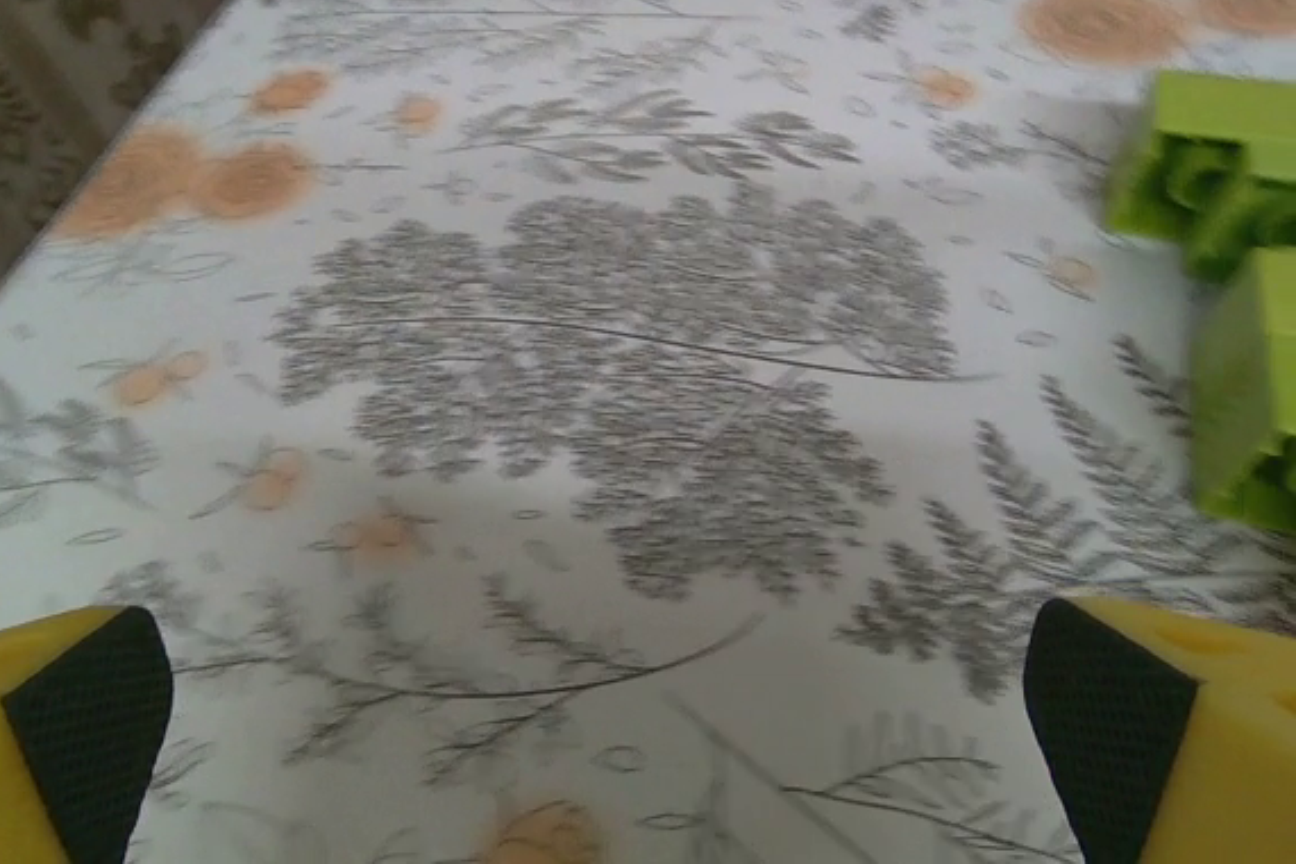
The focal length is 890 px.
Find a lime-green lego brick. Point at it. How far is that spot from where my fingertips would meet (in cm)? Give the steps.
Where the fingertips would meet: pixel (594, 644), depth ≈ 9.4 cm
Lime-green lego brick: pixel (1242, 354), depth ≈ 15.5 cm
Ahead = object depth − fingertip depth = 15.5 − 9.4 = 6.1 cm
Right of the fingertips ≈ 11.6 cm
Down from the fingertips ≈ -2.8 cm
Distance = √(ahead² + right² + down²) = √(6.1² + 11.6² + (-2.8)²) = 13.4 cm
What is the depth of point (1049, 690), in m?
0.089
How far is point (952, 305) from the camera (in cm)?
19.5
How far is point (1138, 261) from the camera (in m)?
0.195
